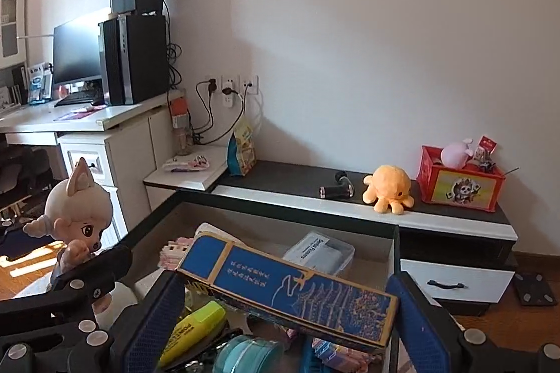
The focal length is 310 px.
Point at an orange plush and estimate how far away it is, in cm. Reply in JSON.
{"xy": [389, 183], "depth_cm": 102.7}
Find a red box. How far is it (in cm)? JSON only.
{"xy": [470, 187], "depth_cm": 102.6}
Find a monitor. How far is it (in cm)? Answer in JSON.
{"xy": [76, 39], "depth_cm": 118.1}
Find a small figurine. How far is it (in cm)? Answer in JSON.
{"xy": [79, 210], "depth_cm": 13.2}
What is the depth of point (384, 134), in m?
1.238
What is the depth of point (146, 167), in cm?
118.3
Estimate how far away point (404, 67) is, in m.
1.093
